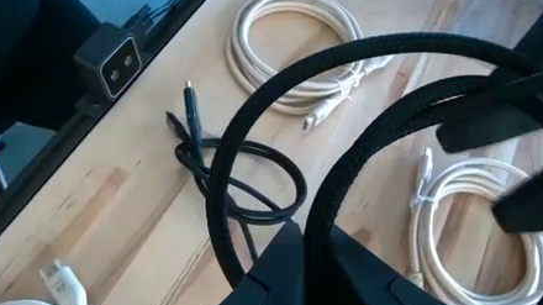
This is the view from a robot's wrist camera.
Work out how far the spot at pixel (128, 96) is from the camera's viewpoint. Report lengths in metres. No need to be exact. 0.37 m, roughly.
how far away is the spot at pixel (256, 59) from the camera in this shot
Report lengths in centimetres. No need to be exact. About 39 cm.
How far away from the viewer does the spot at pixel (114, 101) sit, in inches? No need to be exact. Its depth is about 14 in.
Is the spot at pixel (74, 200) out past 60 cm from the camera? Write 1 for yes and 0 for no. 0
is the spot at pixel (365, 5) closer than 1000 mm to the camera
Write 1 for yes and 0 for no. 1
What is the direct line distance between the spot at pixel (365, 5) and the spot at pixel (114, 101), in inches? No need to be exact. Roughly 12 in.
